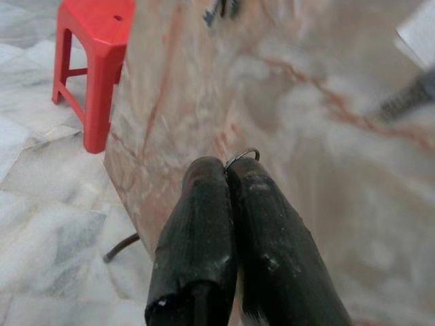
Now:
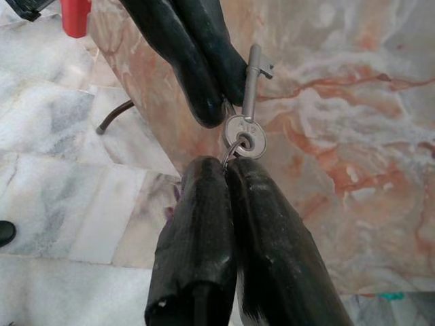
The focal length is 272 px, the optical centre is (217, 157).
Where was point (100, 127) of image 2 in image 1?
[107, 255]
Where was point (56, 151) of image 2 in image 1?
[56, 287]
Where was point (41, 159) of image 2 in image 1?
[37, 300]
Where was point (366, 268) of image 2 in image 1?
out of view
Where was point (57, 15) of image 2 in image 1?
[80, 132]
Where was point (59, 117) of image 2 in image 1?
[66, 244]
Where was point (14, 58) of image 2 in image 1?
[31, 180]
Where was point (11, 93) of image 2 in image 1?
[21, 220]
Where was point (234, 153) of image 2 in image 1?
moved
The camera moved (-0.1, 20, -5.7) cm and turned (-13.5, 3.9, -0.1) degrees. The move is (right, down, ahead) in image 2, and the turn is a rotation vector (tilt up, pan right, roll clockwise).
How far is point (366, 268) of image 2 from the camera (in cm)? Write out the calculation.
Same point in image 1: out of view, so can't triangulate
Estimated depth ≈ 41.8 cm
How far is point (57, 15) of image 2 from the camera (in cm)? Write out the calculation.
Same point in image 1: (80, 132)
Lens distortion: small
Without the rotation = (80, 132) rotated by (13.5, -3.9, 0.1) degrees = (48, 62)
Shift in y = 62 - 15 = 47 px
Pixels from centre = 62 - 157 = -95 px
Depth = (focal length * move down - pixels from centre * move ahead) / shift = (272 * 20 - (-95) * (-5.7)) / 47 = (5440 - 541.5) / 47 = 4898.5 / 47 = 104.2 cm
